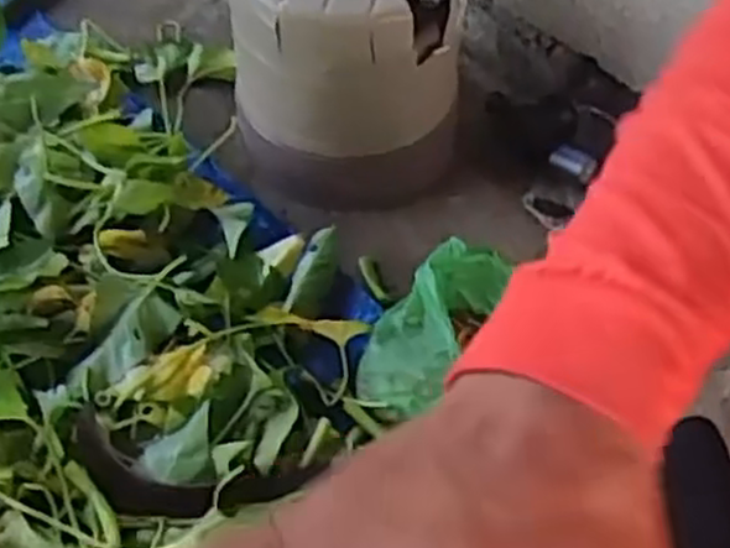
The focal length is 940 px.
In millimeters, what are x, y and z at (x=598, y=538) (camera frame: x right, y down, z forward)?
(61, 68, 240)

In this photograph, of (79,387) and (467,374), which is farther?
(79,387)

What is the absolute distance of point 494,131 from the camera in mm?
1041

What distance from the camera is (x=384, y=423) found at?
83.4 centimetres

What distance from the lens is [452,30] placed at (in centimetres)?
90.6

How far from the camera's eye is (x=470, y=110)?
3.818 ft

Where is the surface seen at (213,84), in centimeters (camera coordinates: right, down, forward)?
(-17.6, -22.2, 111.8)

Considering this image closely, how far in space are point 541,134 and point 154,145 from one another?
0.418 metres

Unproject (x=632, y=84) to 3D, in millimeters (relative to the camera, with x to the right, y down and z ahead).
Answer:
(295, -207, 1011)

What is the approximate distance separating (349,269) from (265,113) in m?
0.178

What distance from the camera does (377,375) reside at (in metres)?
0.842

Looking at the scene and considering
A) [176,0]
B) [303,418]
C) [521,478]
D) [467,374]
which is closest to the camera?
[521,478]

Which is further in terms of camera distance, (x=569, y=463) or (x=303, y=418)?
(x=303, y=418)

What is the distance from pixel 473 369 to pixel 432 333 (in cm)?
57.1

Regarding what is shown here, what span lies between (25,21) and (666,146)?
993 mm

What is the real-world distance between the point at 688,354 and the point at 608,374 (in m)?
0.032

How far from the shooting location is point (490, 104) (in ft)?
3.516

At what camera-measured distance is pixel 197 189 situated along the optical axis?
98.9 cm

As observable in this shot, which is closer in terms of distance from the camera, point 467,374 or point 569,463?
point 569,463

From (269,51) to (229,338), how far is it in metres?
0.270

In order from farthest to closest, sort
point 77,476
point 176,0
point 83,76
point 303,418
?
point 176,0
point 83,76
point 303,418
point 77,476

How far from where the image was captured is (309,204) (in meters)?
1.008

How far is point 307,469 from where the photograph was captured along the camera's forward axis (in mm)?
783
